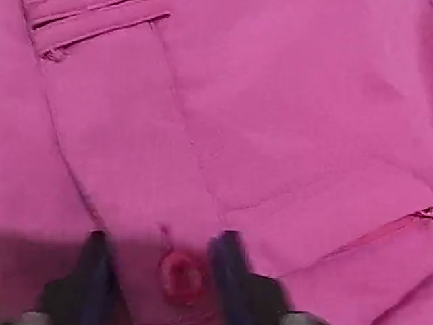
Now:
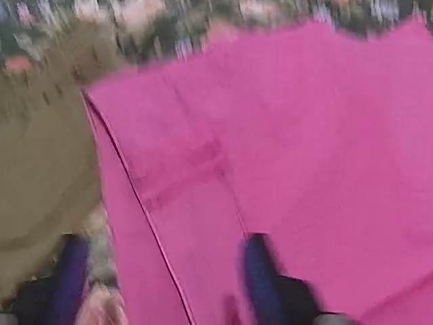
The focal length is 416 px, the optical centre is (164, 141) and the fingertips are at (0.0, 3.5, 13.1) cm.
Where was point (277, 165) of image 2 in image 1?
[231, 36]
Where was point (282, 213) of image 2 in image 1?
[230, 96]
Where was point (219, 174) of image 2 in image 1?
[154, 31]
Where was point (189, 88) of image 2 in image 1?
out of view
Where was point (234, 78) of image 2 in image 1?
out of view
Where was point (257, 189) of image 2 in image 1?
[202, 60]
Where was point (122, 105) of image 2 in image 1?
out of view
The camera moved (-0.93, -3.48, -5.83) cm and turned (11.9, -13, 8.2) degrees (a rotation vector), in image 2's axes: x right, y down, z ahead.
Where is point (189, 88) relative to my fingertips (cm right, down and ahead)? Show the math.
Match in image 1: out of view, so can't triangulate
Depth by eye: about 22.4 cm
Right of the camera = (x - centre x) * depth / focal length = (189 - 164) * 22.4 / 416 = 1.3 cm
Down from the camera = (y - centre y) * depth / focal length = (88 - 141) * 22.4 / 416 = -2.9 cm
From the fingertips = (right, down, depth) - fingertips = (1.3, -2.9, 22.4) - (0.0, 3.5, 13.1) = (1.3, -6.4, 9.3) cm
Is that point where the fingertips would close? no
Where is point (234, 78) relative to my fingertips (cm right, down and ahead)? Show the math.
Match in image 1: out of view, so can't triangulate
Depth by eye: about 23.1 cm
Right of the camera = (x - centre x) * depth / focal length = (234 - 164) * 23.1 / 416 = 3.9 cm
Down from the camera = (y - centre y) * depth / focal length = (78 - 141) * 23.1 / 416 = -3.5 cm
From the fingertips = (right, down, depth) - fingertips = (3.9, -3.5, 23.1) - (0.0, 3.5, 13.1) = (3.9, -7.0, 10.0) cm
Is that point where the fingertips would close? no
